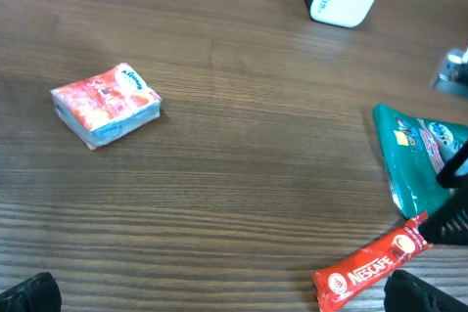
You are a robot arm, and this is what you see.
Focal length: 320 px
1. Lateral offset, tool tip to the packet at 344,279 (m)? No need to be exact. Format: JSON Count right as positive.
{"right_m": 0.09}
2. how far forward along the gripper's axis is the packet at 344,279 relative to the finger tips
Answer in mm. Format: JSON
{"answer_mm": 115}
